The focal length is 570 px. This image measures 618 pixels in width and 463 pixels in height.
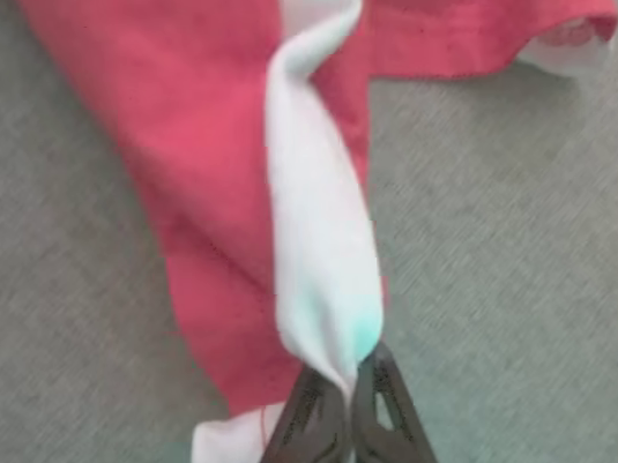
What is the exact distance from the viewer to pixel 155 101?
0.361 feet

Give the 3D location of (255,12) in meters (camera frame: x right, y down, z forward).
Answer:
(-0.010, -0.041, 0.115)

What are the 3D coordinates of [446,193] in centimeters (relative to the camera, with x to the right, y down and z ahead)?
(3.7, -1.0, 15.6)

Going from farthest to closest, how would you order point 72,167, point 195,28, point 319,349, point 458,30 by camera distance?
point 458,30, point 72,167, point 195,28, point 319,349

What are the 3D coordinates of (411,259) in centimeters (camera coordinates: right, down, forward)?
(2.7, 0.7, 14.8)

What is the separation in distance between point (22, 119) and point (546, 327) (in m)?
0.141

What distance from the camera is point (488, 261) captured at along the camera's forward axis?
6.04 inches

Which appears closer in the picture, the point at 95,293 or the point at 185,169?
the point at 185,169

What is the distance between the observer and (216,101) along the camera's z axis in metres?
0.112

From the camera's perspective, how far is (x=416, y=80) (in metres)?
0.164

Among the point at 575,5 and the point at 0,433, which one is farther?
the point at 575,5

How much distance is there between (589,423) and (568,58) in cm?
10.7

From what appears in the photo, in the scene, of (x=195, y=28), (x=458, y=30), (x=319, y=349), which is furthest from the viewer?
(x=458, y=30)

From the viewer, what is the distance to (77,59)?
0.114m

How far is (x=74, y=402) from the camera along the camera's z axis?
0.403 ft

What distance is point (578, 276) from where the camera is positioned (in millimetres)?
160

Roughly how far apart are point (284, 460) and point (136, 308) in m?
0.069

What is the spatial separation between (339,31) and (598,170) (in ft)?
0.345

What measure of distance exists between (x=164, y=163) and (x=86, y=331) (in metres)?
0.046

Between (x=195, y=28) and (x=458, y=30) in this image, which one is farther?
(x=458, y=30)

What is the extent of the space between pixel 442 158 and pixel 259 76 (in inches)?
2.56

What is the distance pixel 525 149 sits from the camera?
0.552ft

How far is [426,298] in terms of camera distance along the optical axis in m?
0.146
